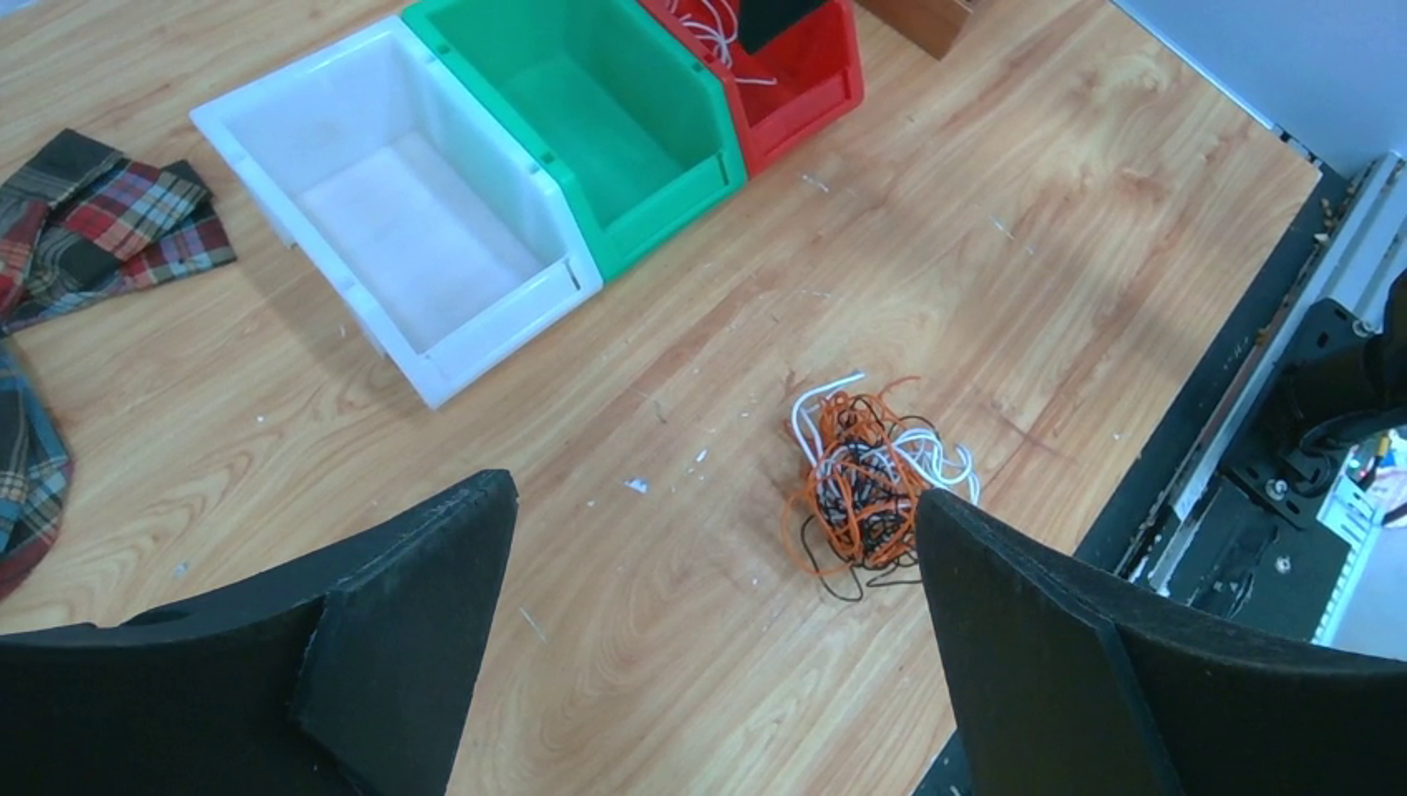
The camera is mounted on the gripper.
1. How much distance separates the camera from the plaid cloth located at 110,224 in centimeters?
38.8 centimetres
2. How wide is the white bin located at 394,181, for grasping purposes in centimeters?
12.0 centimetres
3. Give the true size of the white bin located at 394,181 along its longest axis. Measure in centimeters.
18.6 centimetres
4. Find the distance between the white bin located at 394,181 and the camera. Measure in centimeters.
44.4 centimetres
